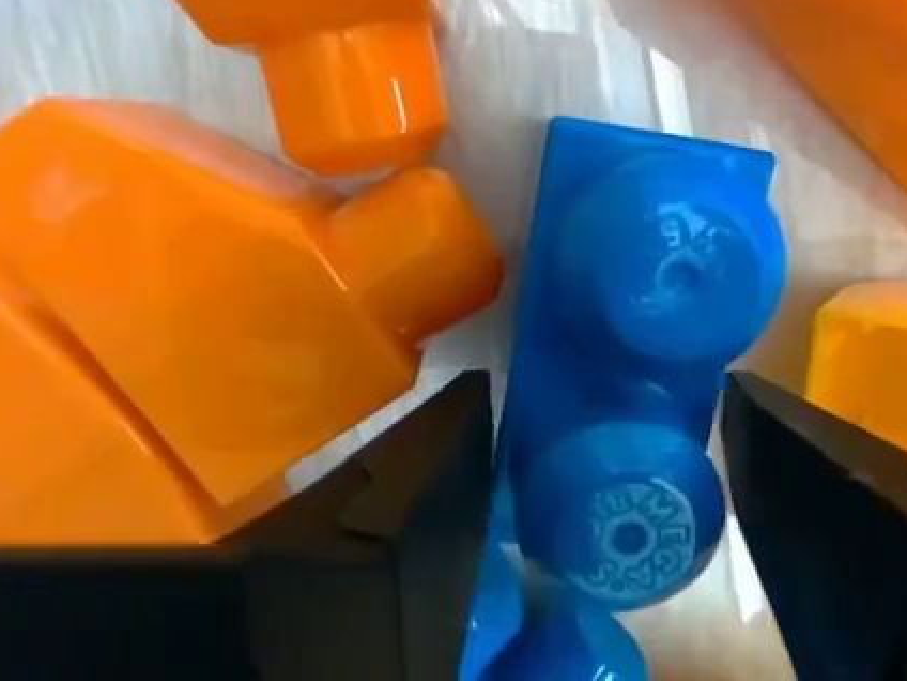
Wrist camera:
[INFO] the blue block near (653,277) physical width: 0.029 meters
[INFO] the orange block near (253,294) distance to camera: 0.105 meters
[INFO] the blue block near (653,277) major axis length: 0.063 meters
